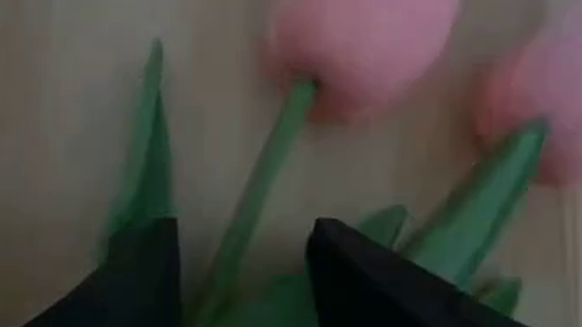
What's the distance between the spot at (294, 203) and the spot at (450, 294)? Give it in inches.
2.2 inches.
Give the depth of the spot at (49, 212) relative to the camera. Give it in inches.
4.4 inches.
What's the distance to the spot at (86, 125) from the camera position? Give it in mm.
116 millimeters.
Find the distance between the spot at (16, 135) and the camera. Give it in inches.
4.4 inches.
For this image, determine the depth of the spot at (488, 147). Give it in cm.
14.3 centimeters.
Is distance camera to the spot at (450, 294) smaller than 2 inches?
Nope.
